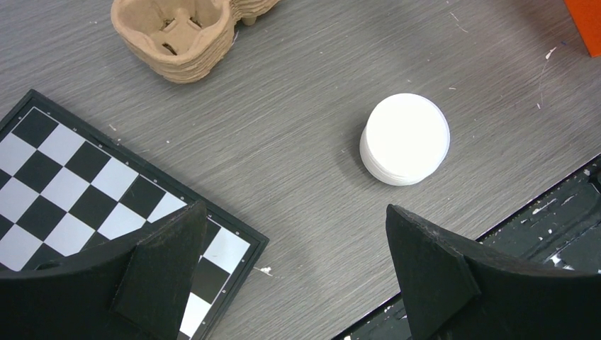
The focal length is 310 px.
From where this photo was taken, how far away is the point at x=446, y=234? Tell me briefly.
The point at x=446, y=234 sits about 0.102 m away.
Camera-to-point at x=400, y=153 range? Tell me briefly.
Roughly 0.325 m.
depth of the point at x=429, y=262
Tell me briefly.
Around 0.099 m.
At what distance from the camera does the point at x=139, y=112 appear? Tell me briefly.
It's 0.365 m away.
How far into the scene is the point at x=98, y=171, counting from the camera? Tell me briefly.
I'd say 0.326 m.
If you measured from the camera, would the point at x=538, y=149 or the point at x=324, y=294 be closer? Tell me briefly.
The point at x=324, y=294 is nearer the lens.
Based on this photo, what's the distance between the point at x=324, y=294 and the point at x=429, y=262? Tell me briefly.
Approximately 0.266 m.
